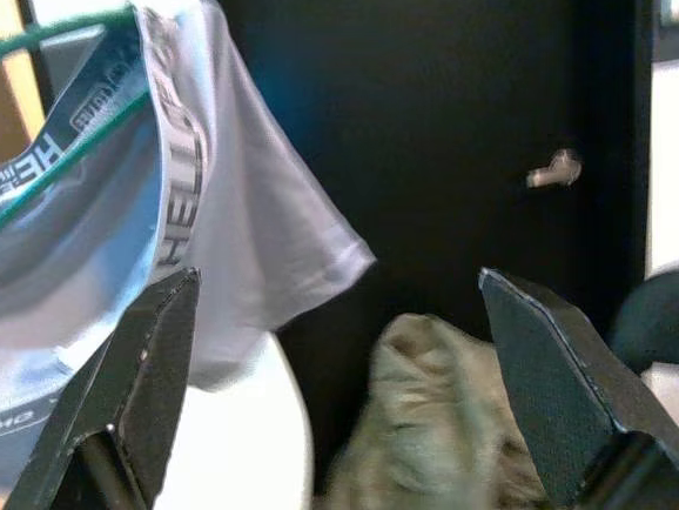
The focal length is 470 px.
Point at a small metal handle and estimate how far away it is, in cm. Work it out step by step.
Location: (551, 170)
Edges: (534, 188), (579, 156)
Size in the image = sqrt((579 - 534)**2 + (188 - 156)**2) = 55 px
Actual size ~ 11.6 cm
Depth = focal length * actual size / size in the image = 470 * 11.6 / 55 = 99.1 cm
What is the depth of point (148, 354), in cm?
7.8
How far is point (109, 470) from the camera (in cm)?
6.6
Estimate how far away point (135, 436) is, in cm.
7.0
